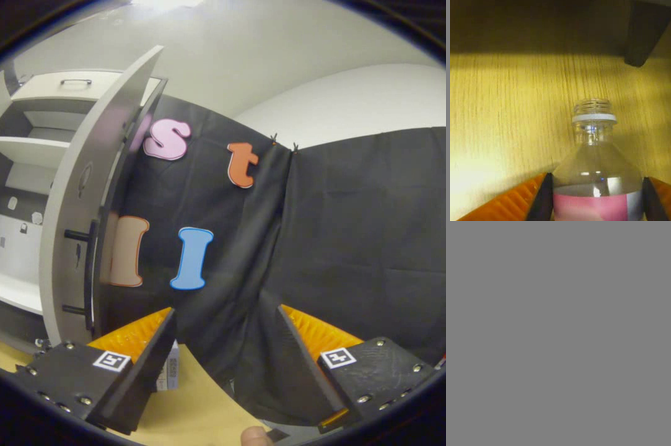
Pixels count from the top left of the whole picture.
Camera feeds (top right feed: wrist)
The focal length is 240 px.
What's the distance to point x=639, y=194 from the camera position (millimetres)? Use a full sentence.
The depth of point x=639, y=194 is 125 millimetres.
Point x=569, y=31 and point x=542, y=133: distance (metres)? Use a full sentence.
The Euclidean distance from point x=569, y=31 to point x=542, y=133 measures 0.111 metres.
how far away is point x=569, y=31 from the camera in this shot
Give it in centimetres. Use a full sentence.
The z-distance from the camera to point x=569, y=31 is 21.2 centimetres.
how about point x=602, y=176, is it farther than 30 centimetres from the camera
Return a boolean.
false
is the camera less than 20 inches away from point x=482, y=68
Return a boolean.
true
